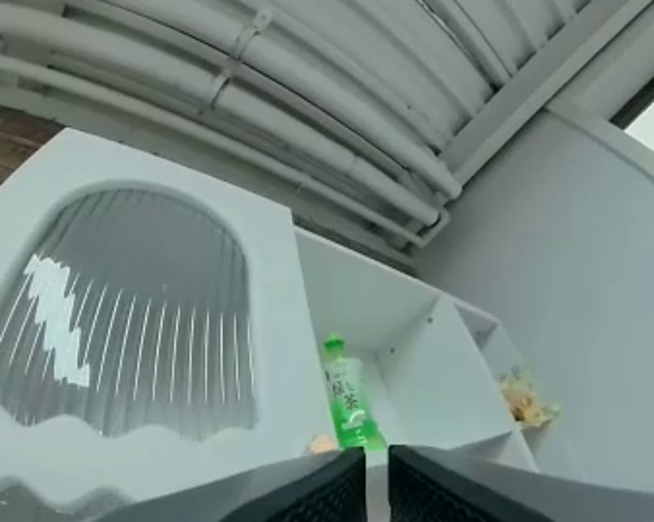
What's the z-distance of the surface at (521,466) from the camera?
roughly 341mm
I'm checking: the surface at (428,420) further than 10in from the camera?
yes
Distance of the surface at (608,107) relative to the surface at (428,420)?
roughly 1687mm
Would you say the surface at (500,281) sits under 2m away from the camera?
yes
